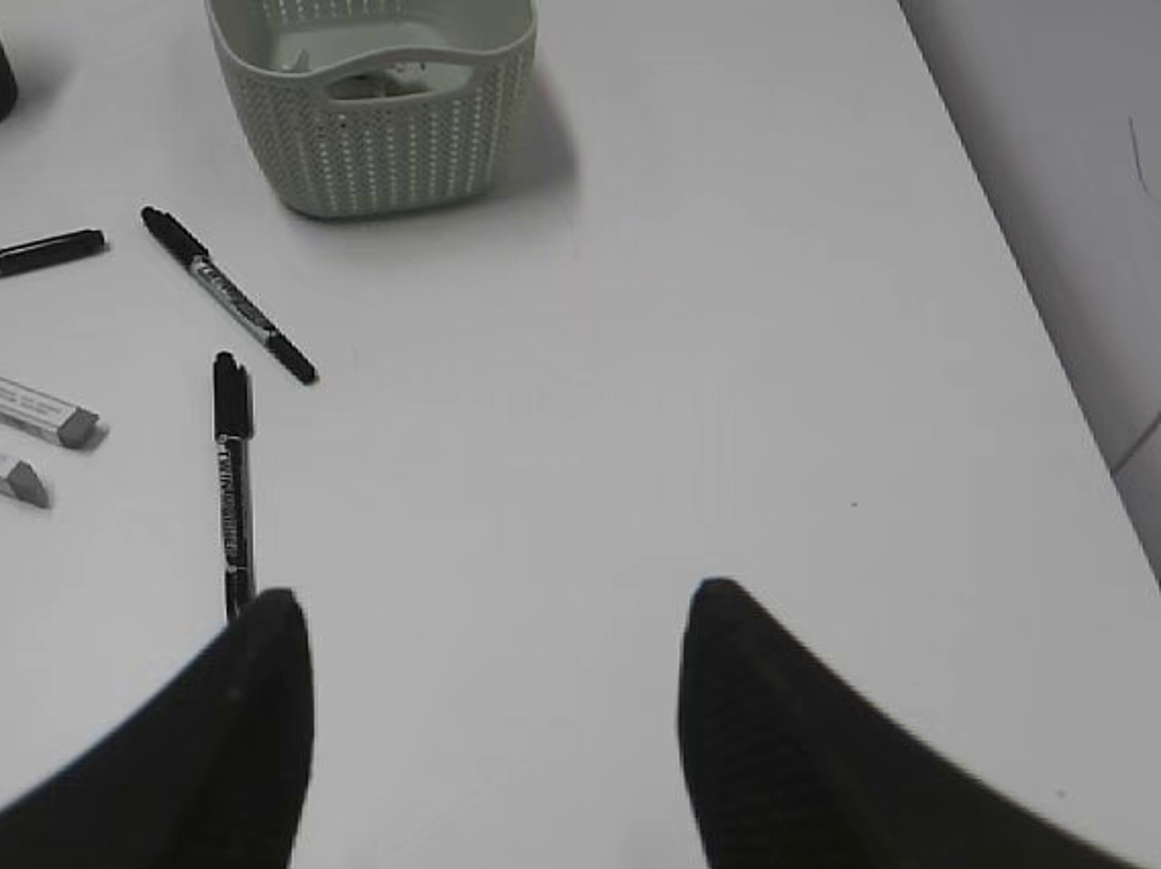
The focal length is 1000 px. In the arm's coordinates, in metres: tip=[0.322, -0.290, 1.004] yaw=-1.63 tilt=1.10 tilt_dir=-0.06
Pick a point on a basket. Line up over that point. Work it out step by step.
Basket: at (378, 107)
Going straight down, the gripper lands: below the picture
Gap right in the picture ~ -0.050 m
Gap up in the picture ~ 0.347 m
Picture right, in the arm's axes = (cos(yaw), sin(yaw)) = (cos(-1.63), sin(-1.63)) = (-0.059, -0.998)
Picture up, in the arm's axes = (-sin(yaw), cos(yaw)) = (0.998, -0.059)
Move = gap right * picture right + gap up * picture up = -0.050 * (-0.059, -0.998) + 0.347 * (0.998, -0.059) = (0.349, 0.029) m
Goal = tip + move = (0.322, -0.290) + (0.349, 0.029) = (0.671, -0.261) m
Length of the move = sqrt(0.349**2 + 0.029**2) = 0.350 m
Lined up already (within 0.02 m)? 0.350 >= 0.02, so no
